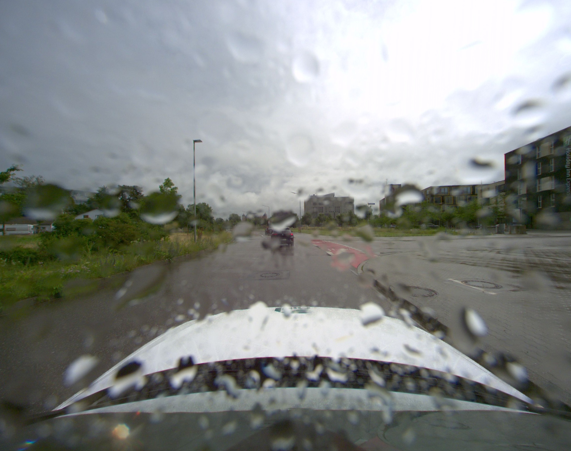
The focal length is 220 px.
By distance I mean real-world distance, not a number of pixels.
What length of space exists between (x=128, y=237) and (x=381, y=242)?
57.0ft

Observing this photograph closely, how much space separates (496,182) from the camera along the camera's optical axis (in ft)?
204

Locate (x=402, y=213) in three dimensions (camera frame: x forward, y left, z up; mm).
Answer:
(46447, -25277, 2664)

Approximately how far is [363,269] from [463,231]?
28.6 m

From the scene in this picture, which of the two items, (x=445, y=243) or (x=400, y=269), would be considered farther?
(x=445, y=243)

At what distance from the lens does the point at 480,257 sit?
8768 mm

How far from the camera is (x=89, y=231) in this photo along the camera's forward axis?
12.2 meters

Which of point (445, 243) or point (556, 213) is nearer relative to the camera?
point (445, 243)

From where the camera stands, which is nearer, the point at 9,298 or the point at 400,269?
the point at 9,298

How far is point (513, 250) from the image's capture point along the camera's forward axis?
11.9 m

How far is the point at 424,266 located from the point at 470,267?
1.22 meters

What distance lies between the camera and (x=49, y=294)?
5.18m

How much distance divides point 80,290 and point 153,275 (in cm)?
350

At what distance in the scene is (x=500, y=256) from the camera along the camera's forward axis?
30.5 ft

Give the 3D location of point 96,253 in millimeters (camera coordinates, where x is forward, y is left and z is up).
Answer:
(11162, 9522, -1378)

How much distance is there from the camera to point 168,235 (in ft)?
51.3

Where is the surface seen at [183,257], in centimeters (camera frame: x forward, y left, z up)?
(1197, 552, -172)

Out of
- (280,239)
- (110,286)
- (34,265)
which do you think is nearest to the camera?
(110,286)

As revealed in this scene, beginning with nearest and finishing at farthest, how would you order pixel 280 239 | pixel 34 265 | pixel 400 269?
pixel 400 269 < pixel 34 265 < pixel 280 239

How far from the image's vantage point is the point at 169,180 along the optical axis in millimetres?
17899

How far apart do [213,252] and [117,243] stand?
664cm

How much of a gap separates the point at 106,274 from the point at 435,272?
9.98 meters

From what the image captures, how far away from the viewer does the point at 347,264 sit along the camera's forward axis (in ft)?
27.3
